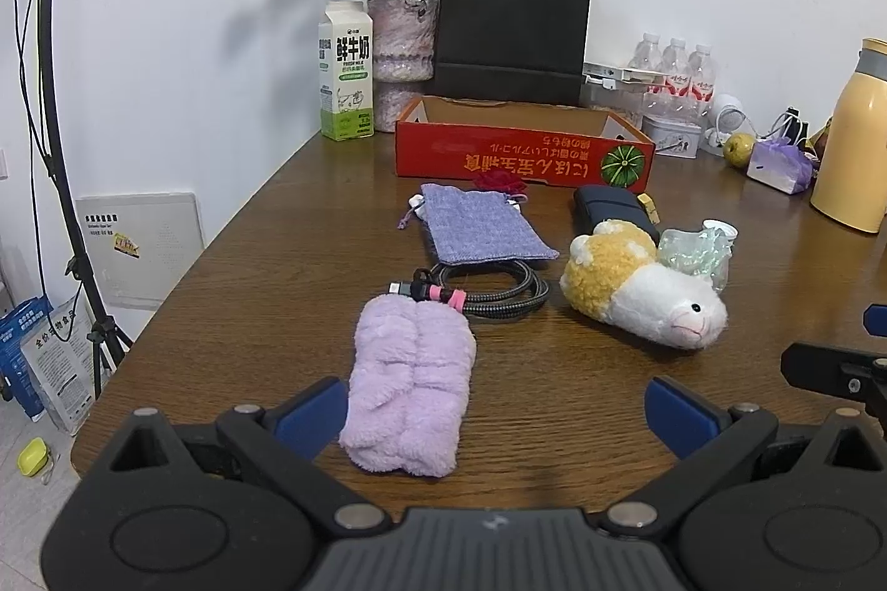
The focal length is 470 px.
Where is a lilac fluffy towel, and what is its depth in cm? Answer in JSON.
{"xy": [407, 397], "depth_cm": 19.3}
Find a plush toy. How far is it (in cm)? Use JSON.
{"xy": [616, 282], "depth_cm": 29.3}
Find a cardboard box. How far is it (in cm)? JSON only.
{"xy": [446, 138], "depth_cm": 53.5}
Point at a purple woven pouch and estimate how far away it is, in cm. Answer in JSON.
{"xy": [470, 225], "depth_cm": 40.8}
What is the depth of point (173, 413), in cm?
20.6
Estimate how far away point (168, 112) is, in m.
0.784
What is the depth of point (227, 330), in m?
0.276
